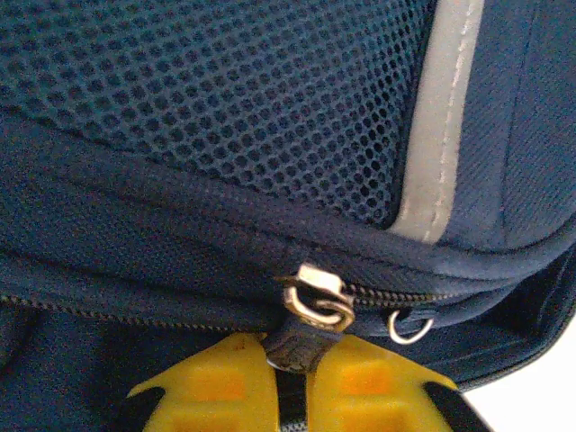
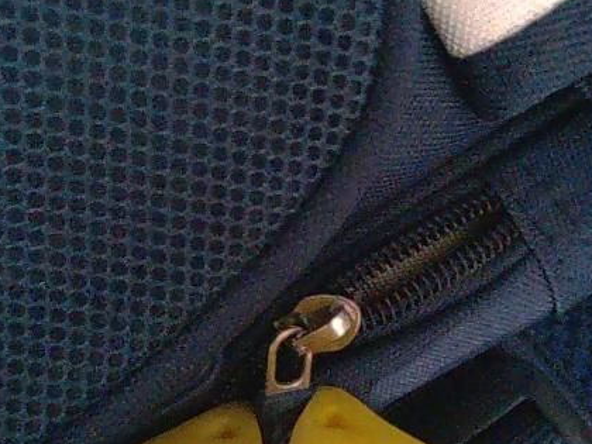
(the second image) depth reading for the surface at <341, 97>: 0.077 m
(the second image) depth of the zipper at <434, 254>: 0.091 m
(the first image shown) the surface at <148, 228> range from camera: 0.063 m
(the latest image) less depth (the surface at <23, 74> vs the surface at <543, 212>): The surface at <23, 74>
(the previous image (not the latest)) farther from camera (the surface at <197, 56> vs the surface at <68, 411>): The surface at <68, 411>
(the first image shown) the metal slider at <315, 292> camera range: 0.071 m
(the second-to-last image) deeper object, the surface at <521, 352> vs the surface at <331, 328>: The surface at <521, 352>
